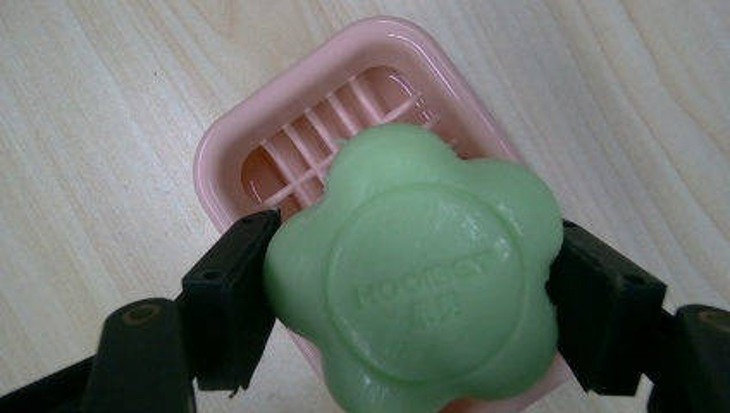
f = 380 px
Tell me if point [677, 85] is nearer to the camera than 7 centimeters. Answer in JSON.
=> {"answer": false}
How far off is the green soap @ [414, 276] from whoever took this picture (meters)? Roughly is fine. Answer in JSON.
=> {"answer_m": 0.07}
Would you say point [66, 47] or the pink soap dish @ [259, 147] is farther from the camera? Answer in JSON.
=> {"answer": "point [66, 47]"}
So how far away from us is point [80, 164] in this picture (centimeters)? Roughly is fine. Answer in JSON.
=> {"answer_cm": 15}
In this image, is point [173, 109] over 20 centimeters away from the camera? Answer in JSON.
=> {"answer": false}
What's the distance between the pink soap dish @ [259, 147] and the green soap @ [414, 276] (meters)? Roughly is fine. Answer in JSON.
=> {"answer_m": 0.08}
